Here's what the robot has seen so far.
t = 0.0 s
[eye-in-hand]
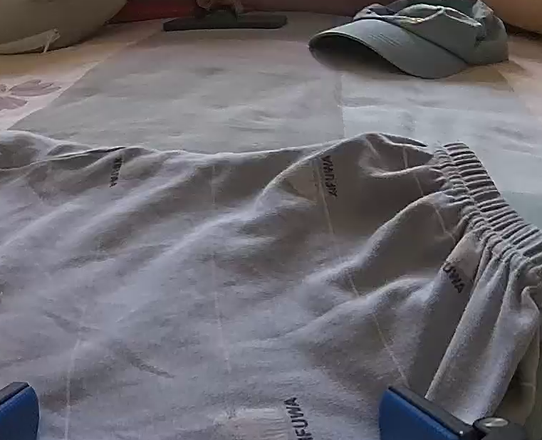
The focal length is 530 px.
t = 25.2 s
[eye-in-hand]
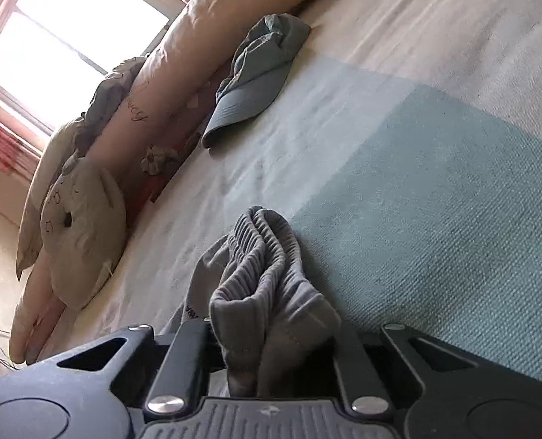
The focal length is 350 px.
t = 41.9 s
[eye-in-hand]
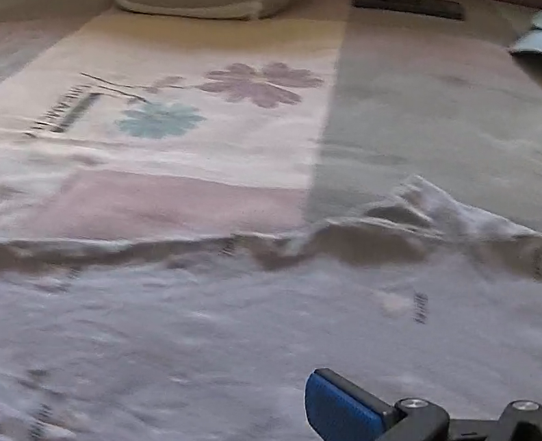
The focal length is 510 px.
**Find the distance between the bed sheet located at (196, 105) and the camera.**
Around 43.4 centimeters

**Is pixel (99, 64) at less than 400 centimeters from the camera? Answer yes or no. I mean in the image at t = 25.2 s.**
Yes

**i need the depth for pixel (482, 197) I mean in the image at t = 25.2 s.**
Around 10.3 centimeters

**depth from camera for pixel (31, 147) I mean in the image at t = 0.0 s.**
Around 26.8 centimeters

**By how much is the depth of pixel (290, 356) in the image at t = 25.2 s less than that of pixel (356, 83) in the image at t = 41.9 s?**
37.4 centimeters

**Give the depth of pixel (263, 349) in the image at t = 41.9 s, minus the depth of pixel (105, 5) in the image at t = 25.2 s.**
-174.9 centimeters

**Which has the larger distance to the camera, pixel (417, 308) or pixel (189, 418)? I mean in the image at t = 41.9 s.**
Pixel (417, 308)

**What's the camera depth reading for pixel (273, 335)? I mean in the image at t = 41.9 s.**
Around 23.6 centimeters

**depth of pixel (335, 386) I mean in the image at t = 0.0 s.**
Around 15.3 centimeters

